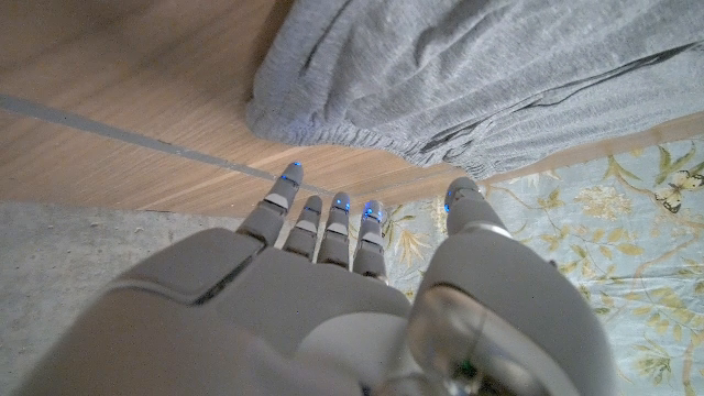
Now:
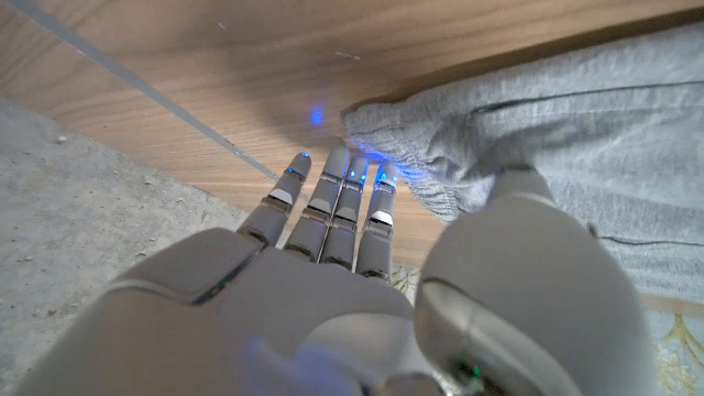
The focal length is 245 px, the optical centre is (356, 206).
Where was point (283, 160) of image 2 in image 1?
[229, 140]
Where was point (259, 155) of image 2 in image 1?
[202, 145]
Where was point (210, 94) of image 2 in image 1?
[120, 90]
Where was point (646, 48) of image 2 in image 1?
out of view
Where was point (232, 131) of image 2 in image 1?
[163, 127]
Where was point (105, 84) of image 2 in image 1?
out of view
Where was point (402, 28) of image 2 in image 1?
out of view
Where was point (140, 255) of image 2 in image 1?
hidden
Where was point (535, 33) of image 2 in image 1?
out of view
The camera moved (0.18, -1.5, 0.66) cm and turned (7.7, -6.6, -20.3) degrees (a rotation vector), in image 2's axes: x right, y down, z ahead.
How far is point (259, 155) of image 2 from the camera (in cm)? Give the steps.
Same point in image 1: (202, 145)
Lens distortion: small
Without the rotation = (202, 145) rotated by (-7.7, 6.6, 20.3) degrees = (265, 141)
Shift in y = 141 − 155 = -14 px
Pixels from centre = 141 − 206 = -65 px
Depth = (focal length × move down − pixels from centre × move ahead) ÷ shift = (245 × (-1.5) − (-65) × 0.66) ÷ (-14) = (-367.5 − (-42.9)) ÷ (-14) = -324.6 ÷ (-14) = 23.2 cm
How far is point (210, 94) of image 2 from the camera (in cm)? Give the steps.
Same point in image 1: (120, 90)
Lens distortion: small, but non-square pixels can throw off triangulation
Depth ≈ 15.9 cm
